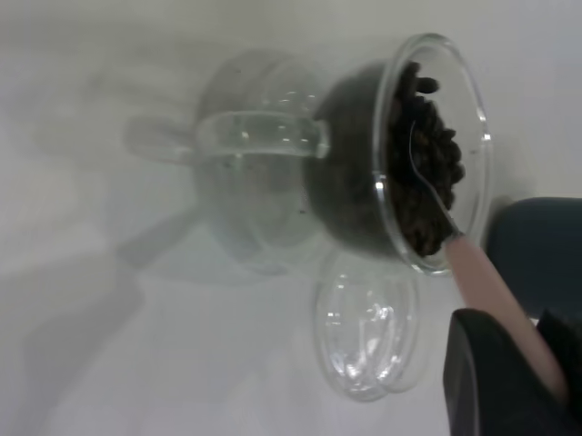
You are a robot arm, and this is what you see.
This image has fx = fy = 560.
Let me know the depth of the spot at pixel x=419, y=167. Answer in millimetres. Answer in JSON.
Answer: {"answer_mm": 205}
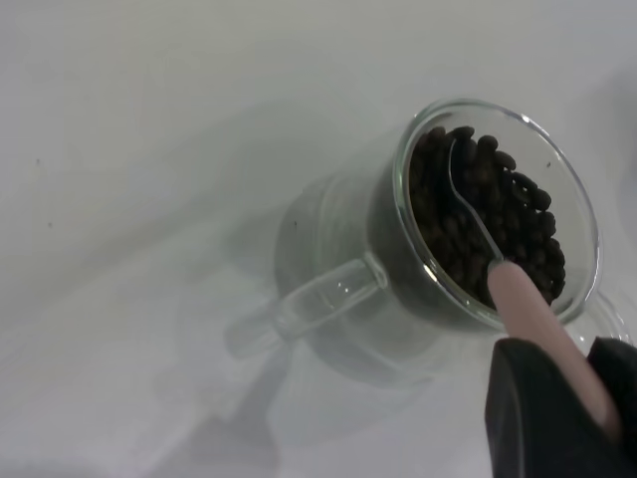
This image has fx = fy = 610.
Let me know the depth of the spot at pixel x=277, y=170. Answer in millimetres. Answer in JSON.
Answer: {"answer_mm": 278}
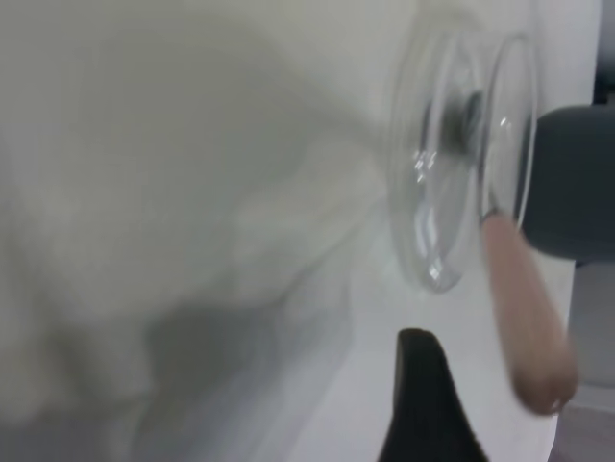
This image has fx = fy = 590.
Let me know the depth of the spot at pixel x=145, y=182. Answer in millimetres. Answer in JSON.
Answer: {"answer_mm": 92}
